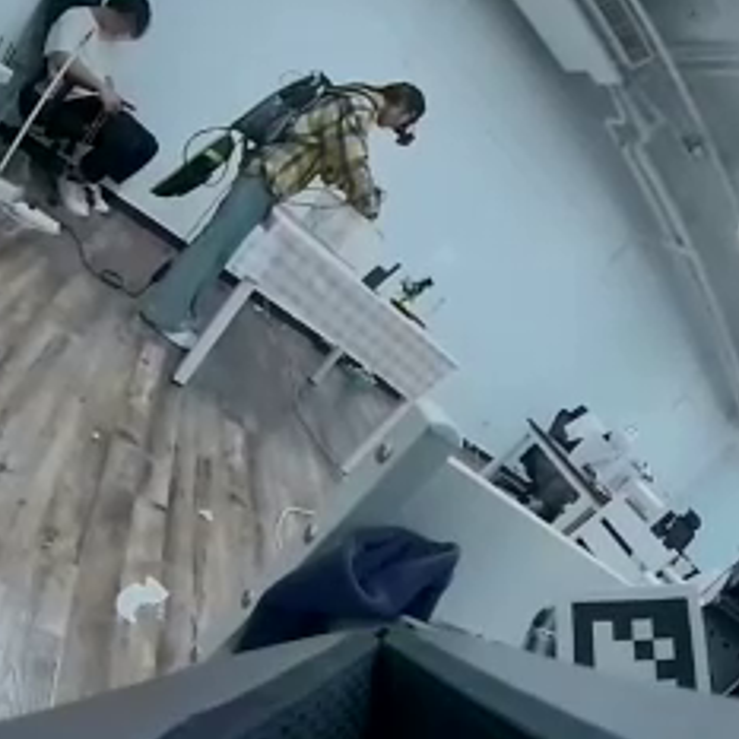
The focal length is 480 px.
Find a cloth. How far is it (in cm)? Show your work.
Pixel: (388, 572)
Opposite edges: (266, 595), (453, 564)
Span in pixels = sqrt((453 - 266)^2 + (595 - 564)^2) = 190 px
Actual span ≈ 10.0 cm
Depth = focal length * actual span / span in pixels = 480 * 10.0 / 190 = 25.3 cm
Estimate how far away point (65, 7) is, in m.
1.78
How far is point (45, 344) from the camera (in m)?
1.34
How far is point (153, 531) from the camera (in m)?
1.13
